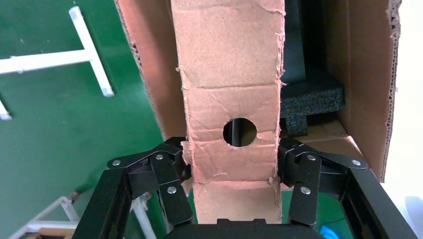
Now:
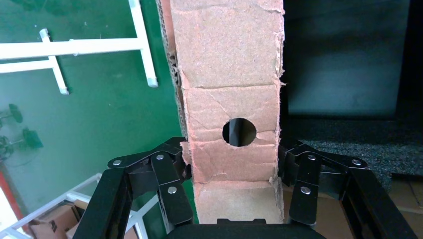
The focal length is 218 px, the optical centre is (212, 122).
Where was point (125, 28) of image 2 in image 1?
[69, 41]
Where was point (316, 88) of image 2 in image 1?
hidden
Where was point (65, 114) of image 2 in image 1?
[9, 142]
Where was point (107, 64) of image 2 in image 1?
[54, 81]
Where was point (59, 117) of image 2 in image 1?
[1, 146]
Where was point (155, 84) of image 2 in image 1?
[111, 93]
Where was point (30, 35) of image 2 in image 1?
out of view
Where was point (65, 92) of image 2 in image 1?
[8, 117]
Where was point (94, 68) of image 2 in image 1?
[39, 87]
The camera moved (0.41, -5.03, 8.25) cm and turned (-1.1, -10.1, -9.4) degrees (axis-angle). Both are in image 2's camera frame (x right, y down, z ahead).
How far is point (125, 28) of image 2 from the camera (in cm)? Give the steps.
In image 1: (69, 41)
Lens distortion: small
Without the rotation = (69, 41) rotated by (1.1, 10.1, 9.4) degrees = (131, 26)
Disparity in x = 131 - 125 = 6 px, too small to triangulate
Estimated depth ≈ 137.2 cm
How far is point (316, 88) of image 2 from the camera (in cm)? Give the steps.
In image 1: hidden, so can't triangulate
Estimated depth ≈ 36.3 cm
